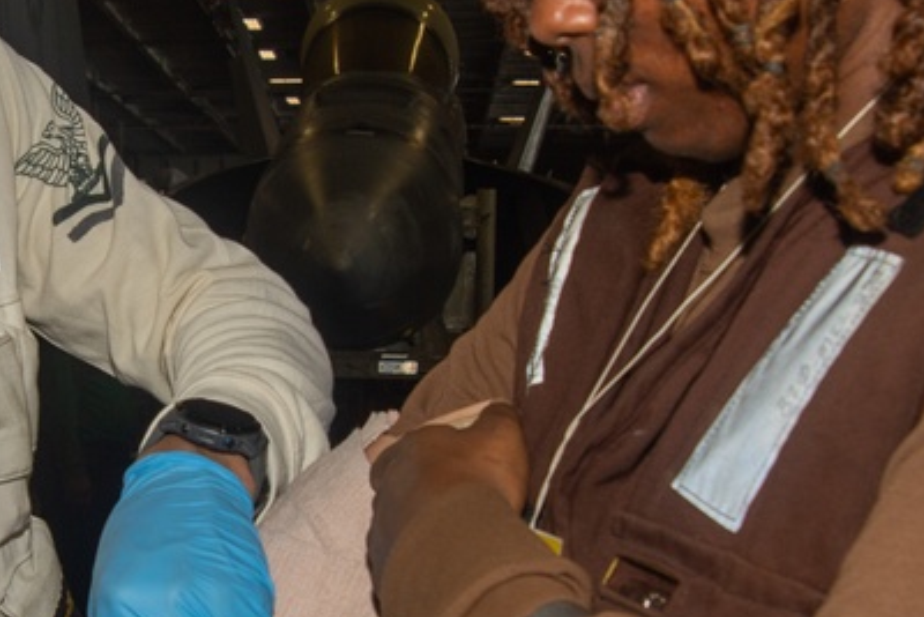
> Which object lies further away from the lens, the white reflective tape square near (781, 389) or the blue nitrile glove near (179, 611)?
blue nitrile glove
